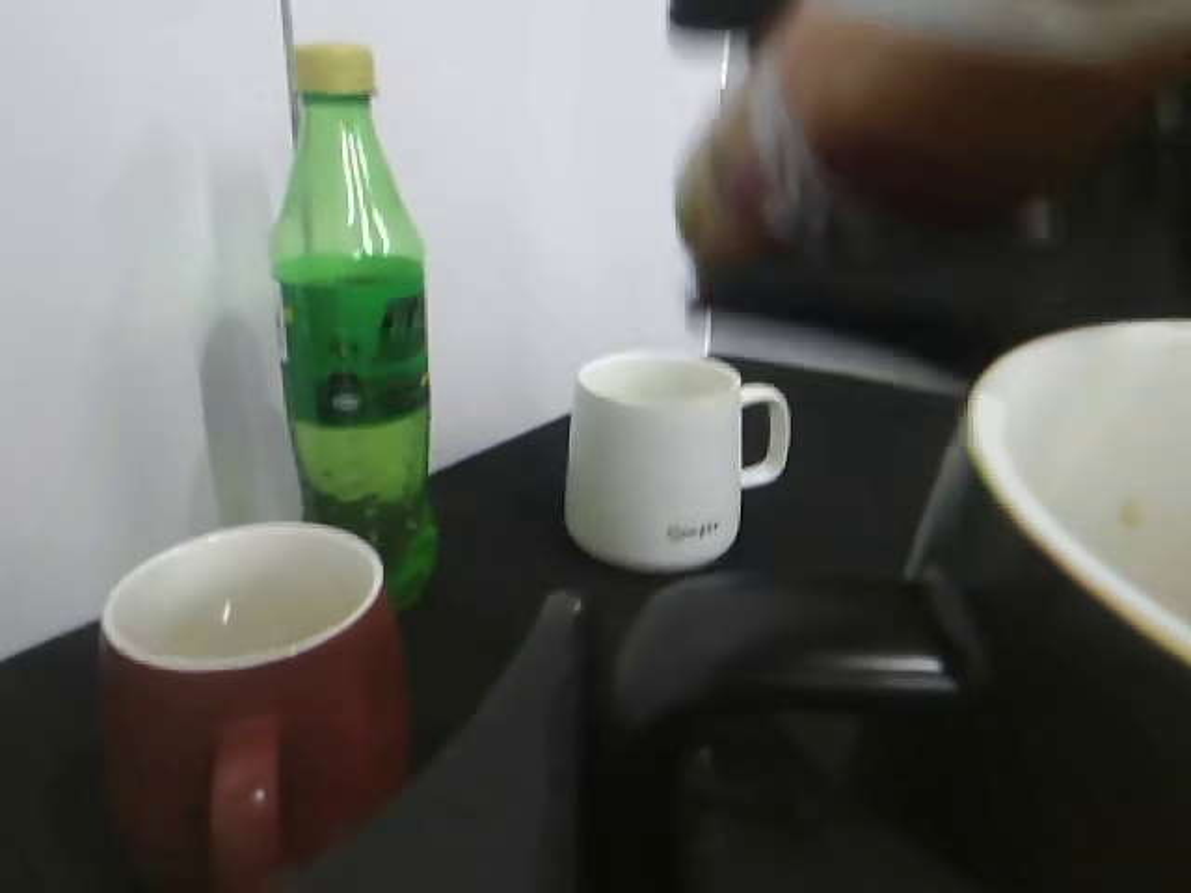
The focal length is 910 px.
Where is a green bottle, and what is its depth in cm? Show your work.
Location: (352, 315)
Opposite edges: (283, 330), (424, 323)
Size in the image = √((424 - 283)² + (330 - 323)²) = 141 px
Real size ≈ 5.6 cm
Distance = focal length · real size / size in the image = 910 · 5.6 / 141 = 36.1 cm
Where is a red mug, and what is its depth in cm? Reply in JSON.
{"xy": [252, 678], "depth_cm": 24.7}
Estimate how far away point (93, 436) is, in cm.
39.2
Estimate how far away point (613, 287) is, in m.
0.704
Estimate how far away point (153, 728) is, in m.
0.246
